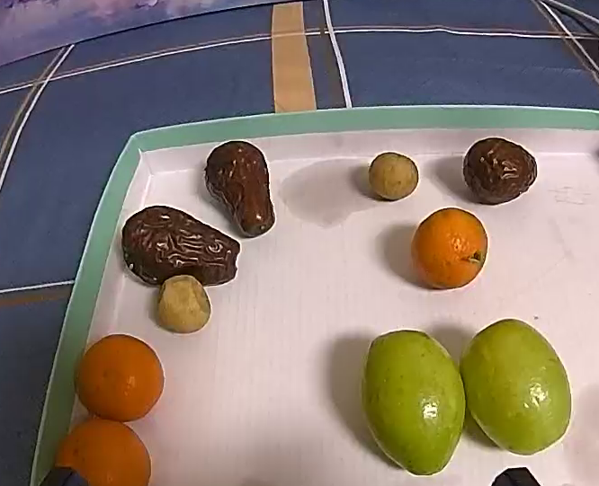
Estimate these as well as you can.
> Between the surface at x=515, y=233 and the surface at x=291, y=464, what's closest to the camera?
surface at x=291, y=464
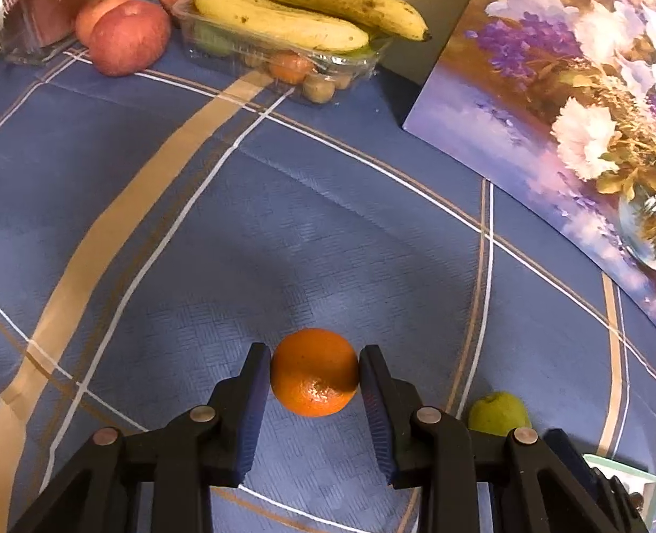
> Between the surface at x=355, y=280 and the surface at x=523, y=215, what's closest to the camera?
surface at x=355, y=280
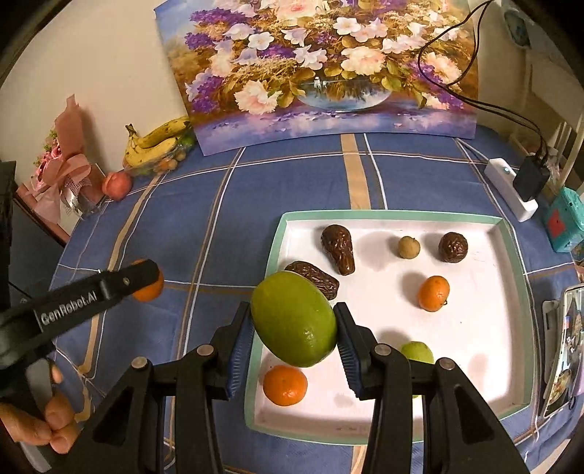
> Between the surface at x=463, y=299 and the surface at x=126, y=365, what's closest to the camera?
surface at x=463, y=299
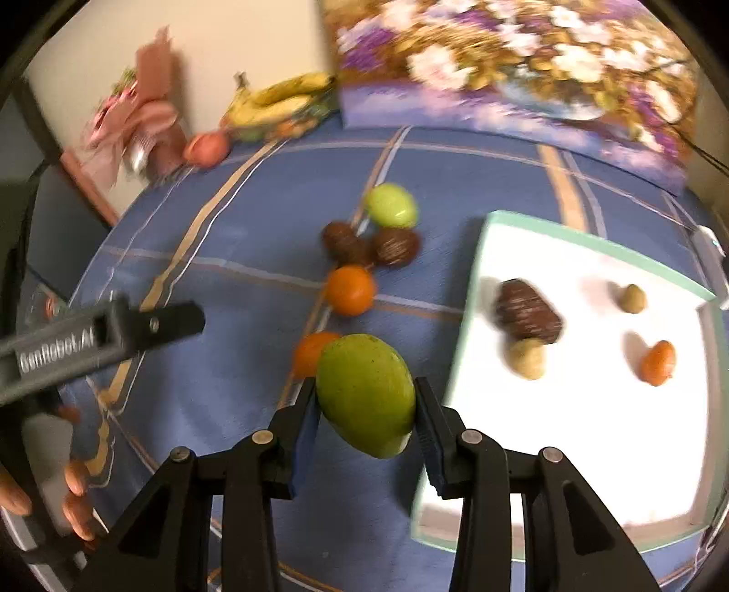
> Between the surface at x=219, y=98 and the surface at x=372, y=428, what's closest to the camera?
surface at x=372, y=428
